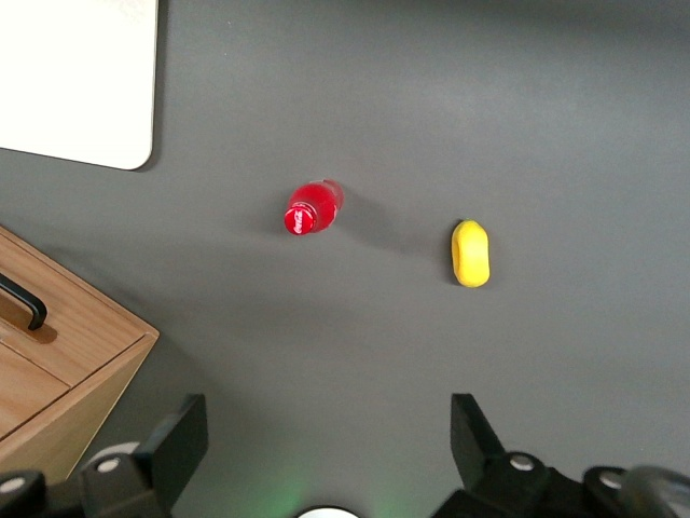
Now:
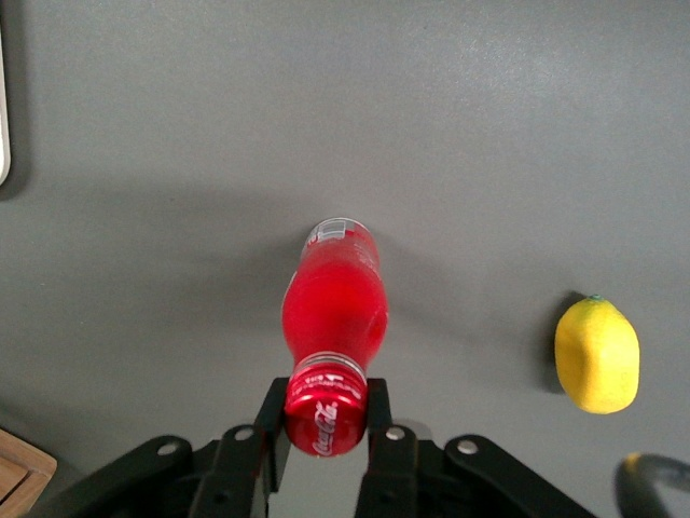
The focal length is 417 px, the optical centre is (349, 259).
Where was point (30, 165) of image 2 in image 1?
[160, 152]
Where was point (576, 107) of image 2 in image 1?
[447, 114]
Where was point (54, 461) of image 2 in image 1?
[158, 332]
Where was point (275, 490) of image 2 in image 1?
on the gripper
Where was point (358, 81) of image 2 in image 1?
[331, 104]
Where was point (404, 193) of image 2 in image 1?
[358, 163]
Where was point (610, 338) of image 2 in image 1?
[471, 237]
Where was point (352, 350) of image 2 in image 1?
[315, 202]
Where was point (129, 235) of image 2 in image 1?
[209, 190]
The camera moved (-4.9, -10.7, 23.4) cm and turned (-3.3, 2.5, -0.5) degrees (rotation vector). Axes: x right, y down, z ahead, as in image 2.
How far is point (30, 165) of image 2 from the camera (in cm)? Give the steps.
Match in image 1: (160, 152)
Lens distortion: small
With the camera's turn undone = (160, 152) rotated by (3.3, -2.5, 0.5) degrees = (135, 122)
Shift in x = 135 − 30 = 105 px
Pixels from centre = 135 − 349 = -214 px
Depth = (focal length × move right − pixels from centre × move ahead) ÷ shift = (417 × (-4.9) − (-214) × 23.4) ÷ 105 = (-2043.3 − (-5007.6)) ÷ 105 = 2964.3 ÷ 105 = 28.2 cm
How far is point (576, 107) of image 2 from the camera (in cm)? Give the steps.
Match in image 1: (447, 114)
Lens distortion: small
With the camera's turn undone = (447, 114) rotated by (3.3, -2.5, 0.5) degrees = (431, 89)
Shift in x = 431 − 576 = -145 px
Pixels from centre = 431 − 349 = 82 px
Depth = (focal length × move right − pixels from centre × move ahead) ÷ shift = (417 × (-4.9) − 82 × 23.4) ÷ (-145) = (-2043.3 − 1918.8) ÷ (-145) = -3962.1 ÷ (-145) = 27.3 cm
